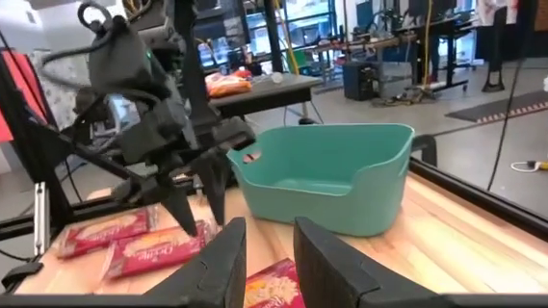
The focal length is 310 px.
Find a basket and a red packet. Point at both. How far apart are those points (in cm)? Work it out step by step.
Basket: pixel (321, 172), depth ≈ 61.8 cm
Red packet: pixel (90, 237), depth ≈ 57.9 cm
Difference in the image plane ≈ 45.7 cm
Depth difference = 61.8 − 57.9 = 3.9 cm
Distance = √(difference in the image plane² + depth difference²) = √(45.7² + 3.9²) = 45.9 cm
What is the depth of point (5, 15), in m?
4.175
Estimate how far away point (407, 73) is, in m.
4.246
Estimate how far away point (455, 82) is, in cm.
417.2
